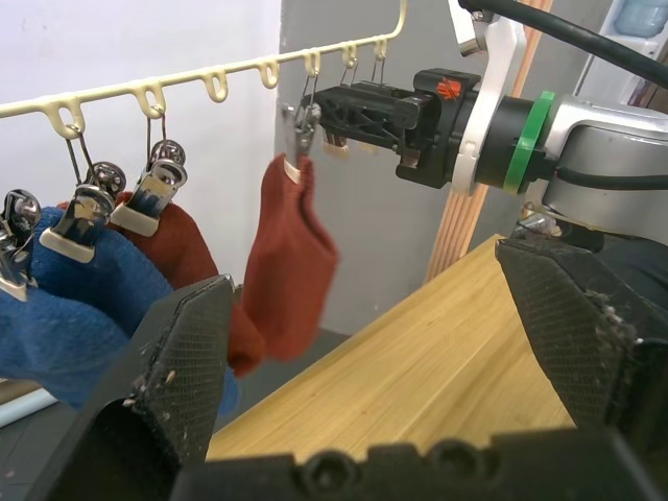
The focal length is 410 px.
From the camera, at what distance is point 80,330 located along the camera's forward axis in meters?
0.191

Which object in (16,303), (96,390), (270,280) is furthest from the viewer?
(270,280)

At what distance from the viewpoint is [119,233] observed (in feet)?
0.705

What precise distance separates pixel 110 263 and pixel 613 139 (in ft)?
0.817

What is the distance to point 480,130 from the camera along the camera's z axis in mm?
209

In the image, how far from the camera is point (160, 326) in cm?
7.5

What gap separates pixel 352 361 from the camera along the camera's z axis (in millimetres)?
396

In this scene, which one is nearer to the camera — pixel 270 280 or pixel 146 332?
pixel 146 332

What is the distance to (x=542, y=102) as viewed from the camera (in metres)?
0.206

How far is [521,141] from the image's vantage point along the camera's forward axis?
0.205 meters

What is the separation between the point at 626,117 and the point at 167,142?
221 millimetres

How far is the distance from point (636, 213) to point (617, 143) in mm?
36

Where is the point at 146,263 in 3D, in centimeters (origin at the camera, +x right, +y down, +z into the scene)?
(-9.9, 0.7, 21.8)

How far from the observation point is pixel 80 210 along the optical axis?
0.609ft

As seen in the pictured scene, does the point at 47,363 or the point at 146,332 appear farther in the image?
the point at 47,363

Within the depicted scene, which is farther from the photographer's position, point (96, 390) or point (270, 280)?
point (270, 280)

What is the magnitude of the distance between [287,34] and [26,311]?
3.125 ft

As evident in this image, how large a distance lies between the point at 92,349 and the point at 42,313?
0.090 feet

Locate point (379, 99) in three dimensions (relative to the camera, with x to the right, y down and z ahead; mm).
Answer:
(26, -80, 220)

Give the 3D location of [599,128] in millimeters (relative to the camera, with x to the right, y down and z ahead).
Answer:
(125, -56, 189)

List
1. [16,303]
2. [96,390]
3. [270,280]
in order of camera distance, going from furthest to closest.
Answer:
[270,280], [16,303], [96,390]

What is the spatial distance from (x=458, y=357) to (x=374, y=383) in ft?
0.334

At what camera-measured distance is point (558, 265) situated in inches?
3.13
